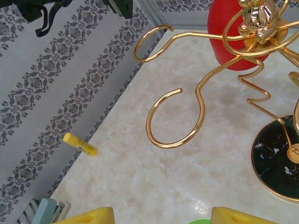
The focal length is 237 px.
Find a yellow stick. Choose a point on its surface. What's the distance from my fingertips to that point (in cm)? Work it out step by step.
Where the fingertips would meet: at (163, 218), depth ≈ 9.3 cm
Yellow stick: at (80, 144), depth ≈ 63.8 cm
Forward = object depth - fingertip depth = 63.8 - 9.3 = 54.5 cm
Right of the fingertips ≈ -22.0 cm
Down from the fingertips ≈ 0.6 cm
Total distance = √(forward² + right² + down²) = √(54.5² + (-22.0)² + 0.6²) = 58.8 cm
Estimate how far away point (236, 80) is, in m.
0.549
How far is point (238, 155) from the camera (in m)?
0.459
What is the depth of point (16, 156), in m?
0.668
